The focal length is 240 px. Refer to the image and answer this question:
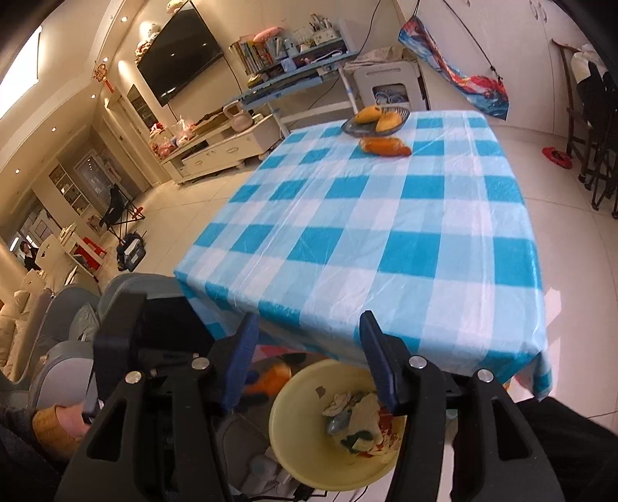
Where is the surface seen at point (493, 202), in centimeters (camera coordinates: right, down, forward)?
(21.0, -6.5, 20.4)

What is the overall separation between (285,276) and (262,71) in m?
1.678

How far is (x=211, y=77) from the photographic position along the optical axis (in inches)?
60.48

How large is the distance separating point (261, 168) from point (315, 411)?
546 millimetres

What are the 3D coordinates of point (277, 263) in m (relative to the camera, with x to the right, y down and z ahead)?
(-0.038, 0.004, 0.283)

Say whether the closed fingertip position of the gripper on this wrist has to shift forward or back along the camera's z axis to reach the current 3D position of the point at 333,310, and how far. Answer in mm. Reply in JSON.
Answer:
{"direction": "forward", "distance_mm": 80}

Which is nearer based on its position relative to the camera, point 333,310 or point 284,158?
point 333,310

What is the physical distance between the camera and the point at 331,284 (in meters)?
0.231

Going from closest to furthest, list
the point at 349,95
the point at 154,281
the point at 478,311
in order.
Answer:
the point at 478,311, the point at 154,281, the point at 349,95

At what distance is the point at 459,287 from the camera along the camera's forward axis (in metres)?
0.170

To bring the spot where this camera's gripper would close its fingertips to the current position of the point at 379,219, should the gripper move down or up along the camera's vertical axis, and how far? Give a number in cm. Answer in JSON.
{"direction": "up", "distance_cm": 8.2}

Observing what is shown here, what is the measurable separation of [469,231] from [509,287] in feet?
0.246

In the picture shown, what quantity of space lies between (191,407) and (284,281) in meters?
0.204

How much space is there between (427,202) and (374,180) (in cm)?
9.4

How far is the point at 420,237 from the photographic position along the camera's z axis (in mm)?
222

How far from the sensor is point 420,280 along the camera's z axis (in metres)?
0.192

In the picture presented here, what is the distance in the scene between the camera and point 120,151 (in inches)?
126.63

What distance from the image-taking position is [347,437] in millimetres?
387

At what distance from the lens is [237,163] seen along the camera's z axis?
1.850m

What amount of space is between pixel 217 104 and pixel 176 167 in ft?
3.083

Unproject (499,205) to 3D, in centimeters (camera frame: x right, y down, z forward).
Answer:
(21.4, -6.1, 19.8)

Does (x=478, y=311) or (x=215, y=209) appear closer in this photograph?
(x=478, y=311)

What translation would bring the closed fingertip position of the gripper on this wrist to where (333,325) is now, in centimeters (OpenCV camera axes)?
(2.0, 2.1, 7.3)

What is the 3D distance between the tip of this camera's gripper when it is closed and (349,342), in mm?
89

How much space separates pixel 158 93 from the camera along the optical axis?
177.2 centimetres

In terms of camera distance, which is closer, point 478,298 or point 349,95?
point 478,298

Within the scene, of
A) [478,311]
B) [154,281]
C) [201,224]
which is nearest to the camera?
[478,311]
